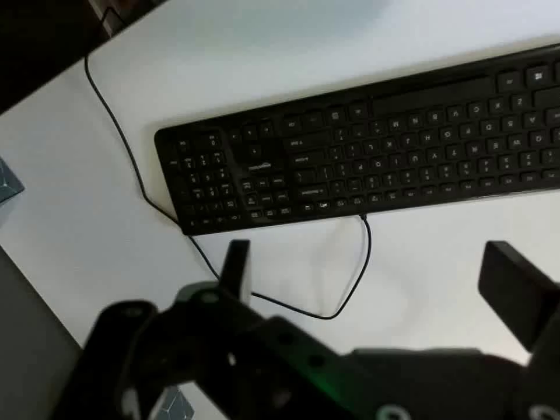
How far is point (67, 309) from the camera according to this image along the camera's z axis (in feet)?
2.26

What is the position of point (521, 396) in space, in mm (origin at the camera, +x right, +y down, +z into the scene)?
(41, 32, 73)

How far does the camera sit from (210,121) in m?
0.48

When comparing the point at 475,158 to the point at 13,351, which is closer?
the point at 475,158

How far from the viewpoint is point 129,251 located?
0.60 meters

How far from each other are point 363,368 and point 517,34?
0.42 m

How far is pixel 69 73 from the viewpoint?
1.687ft

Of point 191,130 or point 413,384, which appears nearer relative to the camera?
point 413,384

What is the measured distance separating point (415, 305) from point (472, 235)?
0.381ft

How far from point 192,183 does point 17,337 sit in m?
0.37

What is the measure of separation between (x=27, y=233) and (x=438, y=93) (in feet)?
1.94

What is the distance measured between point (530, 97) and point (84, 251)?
0.59m

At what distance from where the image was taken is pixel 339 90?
17.31 inches

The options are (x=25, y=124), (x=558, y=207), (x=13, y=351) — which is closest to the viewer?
(x=558, y=207)

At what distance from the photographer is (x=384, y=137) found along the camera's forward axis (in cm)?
44.1

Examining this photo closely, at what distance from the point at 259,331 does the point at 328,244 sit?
17.19 inches

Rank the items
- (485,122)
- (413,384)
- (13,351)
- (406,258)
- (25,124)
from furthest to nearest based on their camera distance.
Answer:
(13,351) → (25,124) → (406,258) → (485,122) → (413,384)

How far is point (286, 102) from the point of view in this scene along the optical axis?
45.7cm

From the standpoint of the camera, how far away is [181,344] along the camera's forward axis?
0.11 meters

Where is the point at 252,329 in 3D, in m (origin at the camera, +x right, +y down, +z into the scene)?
(-0.006, 0.027, 0.095)

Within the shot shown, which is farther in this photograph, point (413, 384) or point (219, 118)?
point (219, 118)

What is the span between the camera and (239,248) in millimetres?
150

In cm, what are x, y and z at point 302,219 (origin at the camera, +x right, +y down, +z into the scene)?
(2.6, 1.1, 49.6)
